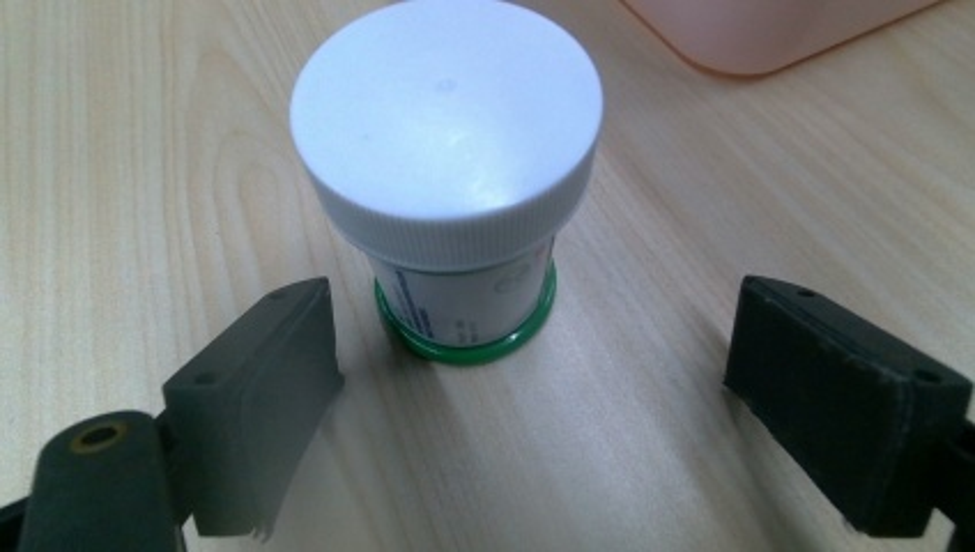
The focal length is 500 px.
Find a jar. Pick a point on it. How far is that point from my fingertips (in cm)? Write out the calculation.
Where the fingertips would meet: pixel (526, 304), depth ≈ 11.2 cm
Jar: pixel (454, 173), depth ≈ 5.9 cm
Ahead = object depth − fingertip depth = 5.9 − 11.2 = -5.3 cm
Right of the fingertips ≈ -1.3 cm
Down from the fingertips ≈ -1.8 cm
Distance = √(ahead² + right² + down²) = √((-5.3)² + (-1.3)² + (-1.8)²) = 5.7 cm
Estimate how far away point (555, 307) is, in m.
0.110
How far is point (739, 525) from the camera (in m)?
0.089
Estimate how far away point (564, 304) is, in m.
0.110
